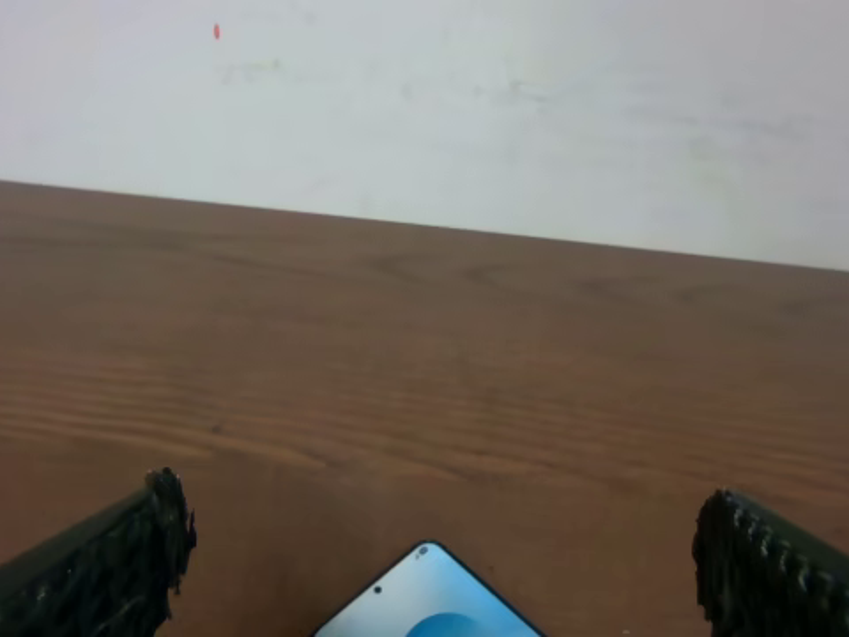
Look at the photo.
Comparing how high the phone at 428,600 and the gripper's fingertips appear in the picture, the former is lower.
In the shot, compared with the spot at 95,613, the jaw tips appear higher.
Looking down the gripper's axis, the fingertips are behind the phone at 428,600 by 9.7 cm.
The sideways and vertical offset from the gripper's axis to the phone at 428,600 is 0.5 cm left and 14.5 cm down.
